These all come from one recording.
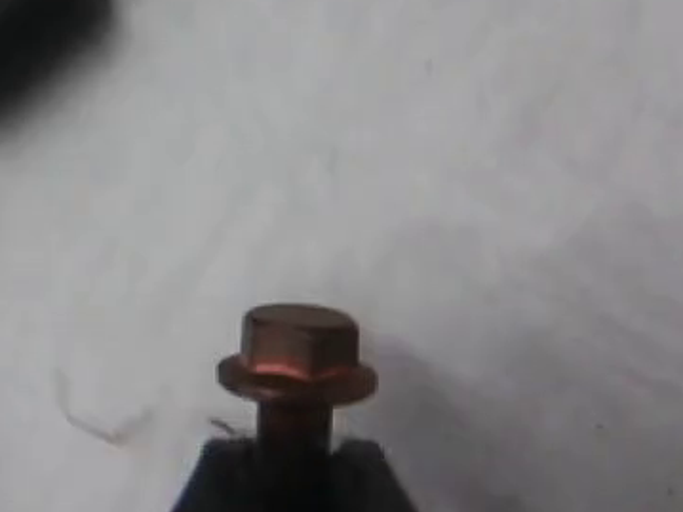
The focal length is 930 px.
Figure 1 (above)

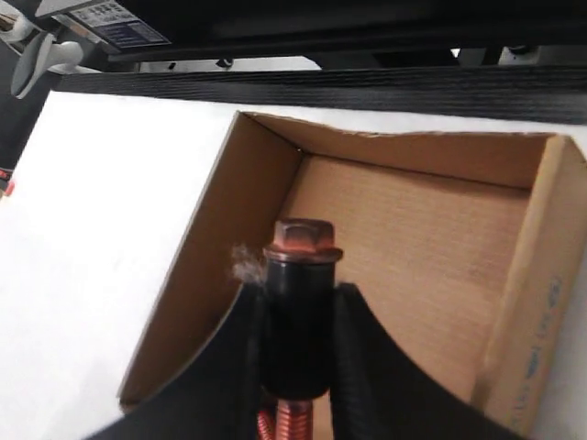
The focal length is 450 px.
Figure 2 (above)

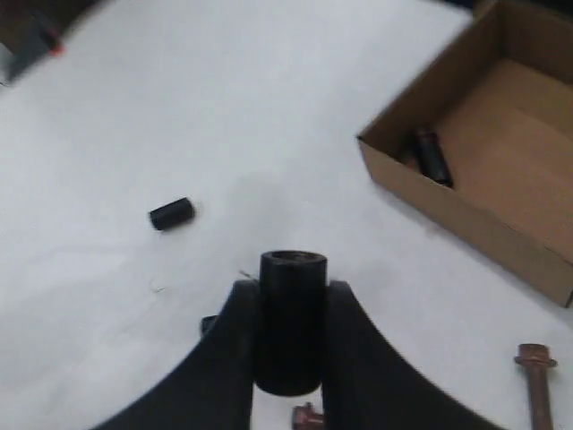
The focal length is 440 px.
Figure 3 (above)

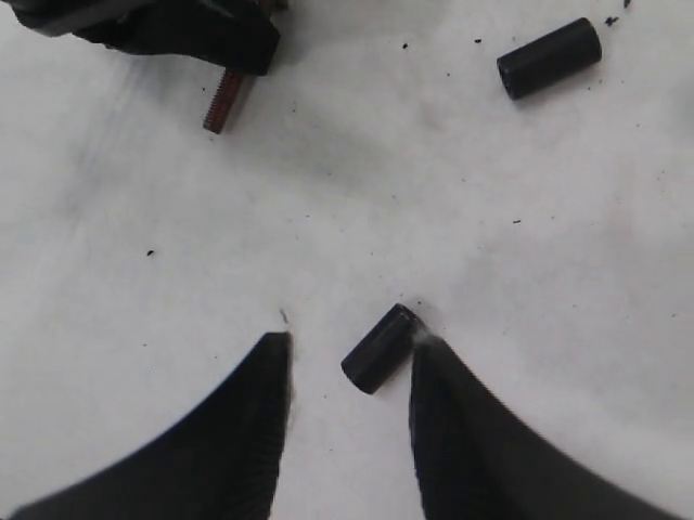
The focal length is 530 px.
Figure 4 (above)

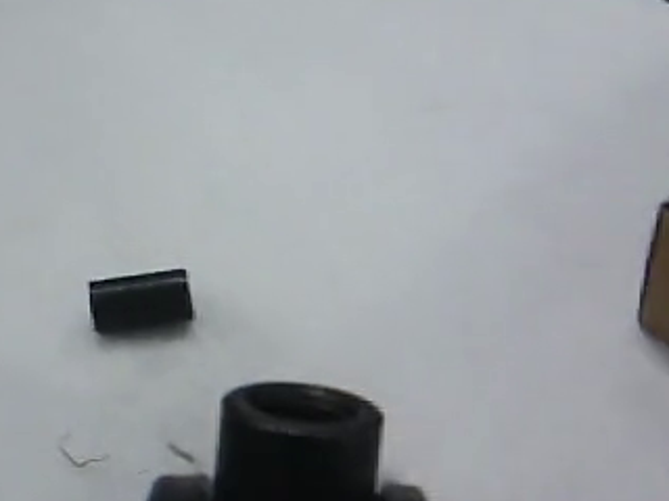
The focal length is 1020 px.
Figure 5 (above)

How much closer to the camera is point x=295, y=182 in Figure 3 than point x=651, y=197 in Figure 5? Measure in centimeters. 6.5 centimeters
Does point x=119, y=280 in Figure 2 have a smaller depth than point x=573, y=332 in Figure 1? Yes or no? No
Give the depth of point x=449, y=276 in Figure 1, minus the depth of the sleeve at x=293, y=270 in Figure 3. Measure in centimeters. 2.8 centimeters
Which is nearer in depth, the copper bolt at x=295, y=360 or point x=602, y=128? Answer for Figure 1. The copper bolt at x=295, y=360
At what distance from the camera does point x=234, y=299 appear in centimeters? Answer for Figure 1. 14.3 centimeters
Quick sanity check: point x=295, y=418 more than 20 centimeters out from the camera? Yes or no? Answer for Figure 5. No
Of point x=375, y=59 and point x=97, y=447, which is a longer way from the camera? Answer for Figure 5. Point x=375, y=59
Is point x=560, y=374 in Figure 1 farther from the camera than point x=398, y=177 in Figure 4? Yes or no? No
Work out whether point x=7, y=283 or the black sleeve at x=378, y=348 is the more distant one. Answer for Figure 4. Point x=7, y=283
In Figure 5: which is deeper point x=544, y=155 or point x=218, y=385 Point x=544, y=155
